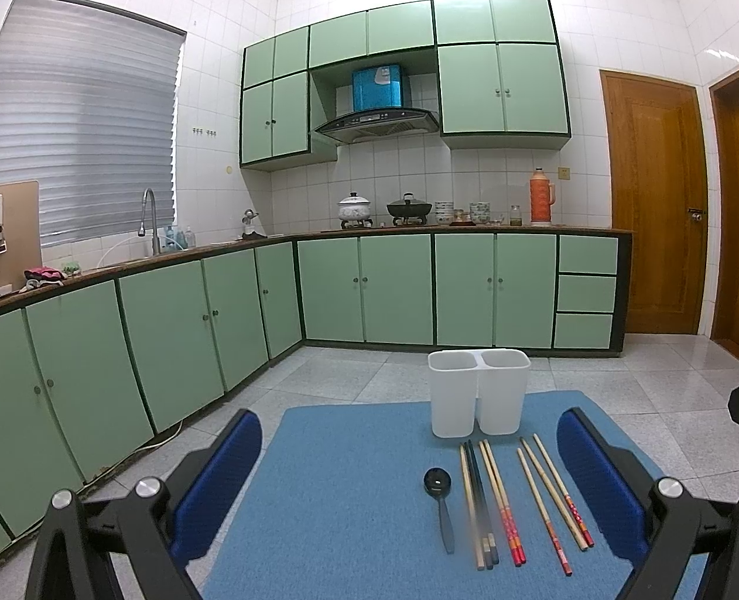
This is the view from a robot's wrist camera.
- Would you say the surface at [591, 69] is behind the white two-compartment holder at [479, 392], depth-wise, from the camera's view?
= yes
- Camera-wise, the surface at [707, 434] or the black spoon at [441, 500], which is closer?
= black spoon at [441, 500]
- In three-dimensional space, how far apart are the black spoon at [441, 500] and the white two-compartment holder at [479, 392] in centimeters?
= 17.9
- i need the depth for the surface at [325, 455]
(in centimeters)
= 51.1
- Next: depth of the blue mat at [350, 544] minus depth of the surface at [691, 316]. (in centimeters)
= -165.3
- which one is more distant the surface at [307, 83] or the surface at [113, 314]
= surface at [307, 83]
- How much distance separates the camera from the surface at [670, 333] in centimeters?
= 208.2
